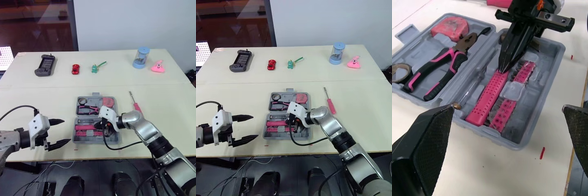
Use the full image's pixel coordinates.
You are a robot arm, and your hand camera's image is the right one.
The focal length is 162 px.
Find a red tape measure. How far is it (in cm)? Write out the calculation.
Location: (450, 27)
Endpoints: (437, 24), (468, 32)
Size in the image = sqrt((468 - 437)**2 + (32 - 24)**2) = 32 px
Actual size ~ 6.1 cm
Depth = focal length * actual size / size in the image = 162 * 6.1 / 32 = 30.9 cm
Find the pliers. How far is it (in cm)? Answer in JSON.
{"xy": [457, 60], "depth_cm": 25.5}
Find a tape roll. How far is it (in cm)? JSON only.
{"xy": [396, 72], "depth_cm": 25.2}
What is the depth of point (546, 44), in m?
0.28
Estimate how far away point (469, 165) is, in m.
0.18
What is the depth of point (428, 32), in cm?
30.1
